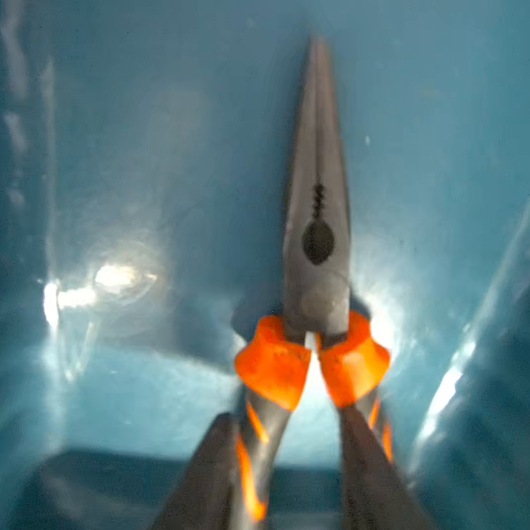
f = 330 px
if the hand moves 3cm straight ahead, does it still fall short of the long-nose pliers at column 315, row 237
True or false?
false
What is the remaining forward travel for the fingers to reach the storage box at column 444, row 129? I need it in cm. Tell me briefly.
Close to 2.6cm.
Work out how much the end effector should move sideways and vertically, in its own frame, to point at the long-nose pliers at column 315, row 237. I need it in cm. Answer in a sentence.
It's 0.8cm right and 5.2cm up in the gripper's frame.
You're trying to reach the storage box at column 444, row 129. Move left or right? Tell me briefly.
Right, no doubt.
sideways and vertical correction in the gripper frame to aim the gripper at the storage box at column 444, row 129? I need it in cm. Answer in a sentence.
The sideways and vertical offset from the gripper's axis to the storage box at column 444, row 129 is 4.1cm right and 7.3cm up.
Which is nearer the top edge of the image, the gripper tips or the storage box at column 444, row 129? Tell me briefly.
The storage box at column 444, row 129 is nearer the top of the image than the gripper tips.
